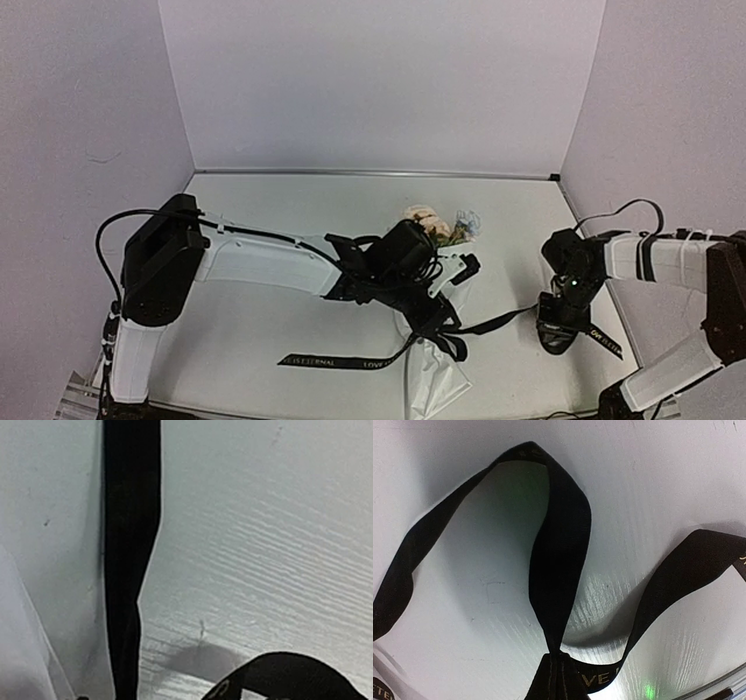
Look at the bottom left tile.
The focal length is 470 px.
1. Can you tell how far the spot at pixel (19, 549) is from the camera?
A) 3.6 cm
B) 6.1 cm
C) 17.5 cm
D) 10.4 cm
C
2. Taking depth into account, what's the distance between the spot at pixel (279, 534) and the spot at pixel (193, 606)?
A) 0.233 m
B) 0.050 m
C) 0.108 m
B
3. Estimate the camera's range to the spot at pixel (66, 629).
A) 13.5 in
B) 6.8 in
B
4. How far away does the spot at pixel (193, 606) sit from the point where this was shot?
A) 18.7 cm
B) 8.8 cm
A
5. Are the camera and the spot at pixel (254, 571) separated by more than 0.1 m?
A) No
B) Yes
B
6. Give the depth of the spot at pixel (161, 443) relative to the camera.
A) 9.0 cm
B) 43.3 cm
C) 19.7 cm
C
